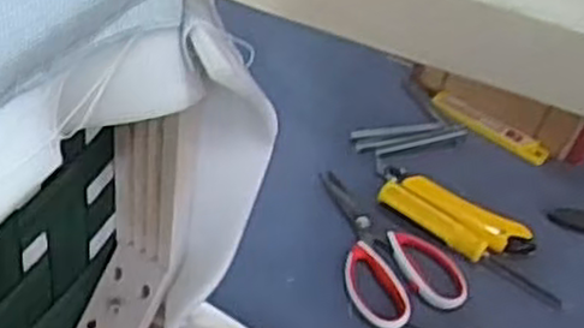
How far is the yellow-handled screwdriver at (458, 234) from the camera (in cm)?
86.9
